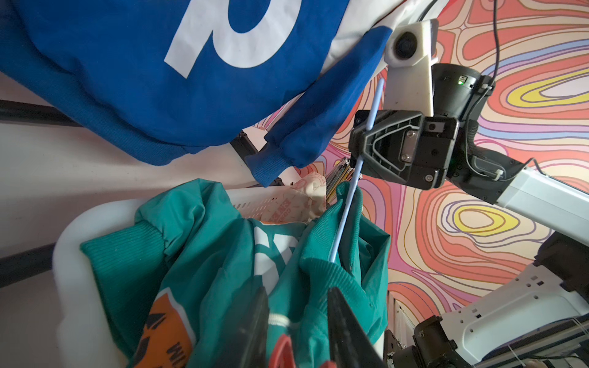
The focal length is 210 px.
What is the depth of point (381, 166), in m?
0.186
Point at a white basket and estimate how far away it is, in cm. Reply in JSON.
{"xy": [89, 349], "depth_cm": 9.5}
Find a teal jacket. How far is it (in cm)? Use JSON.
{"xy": [182, 269], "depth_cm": 13.9}
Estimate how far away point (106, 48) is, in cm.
14.9
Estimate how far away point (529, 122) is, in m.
0.566
